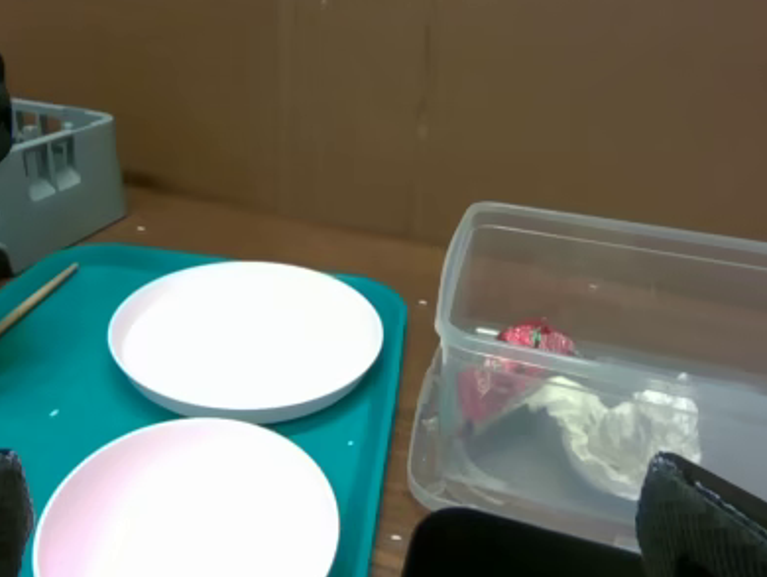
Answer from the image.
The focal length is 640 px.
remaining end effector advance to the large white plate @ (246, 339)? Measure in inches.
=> 12.3 inches from the fingertips.
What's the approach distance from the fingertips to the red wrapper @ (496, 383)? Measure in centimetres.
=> I'd say 17.8 centimetres.
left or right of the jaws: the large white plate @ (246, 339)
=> I'm going with left.
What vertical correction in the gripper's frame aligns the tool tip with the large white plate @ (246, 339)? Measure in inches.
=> The gripper should go 6.8 inches down.
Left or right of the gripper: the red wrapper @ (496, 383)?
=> That's right.
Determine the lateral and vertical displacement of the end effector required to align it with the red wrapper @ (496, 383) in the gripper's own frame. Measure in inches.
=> It's 3.0 inches right and 4.4 inches down.
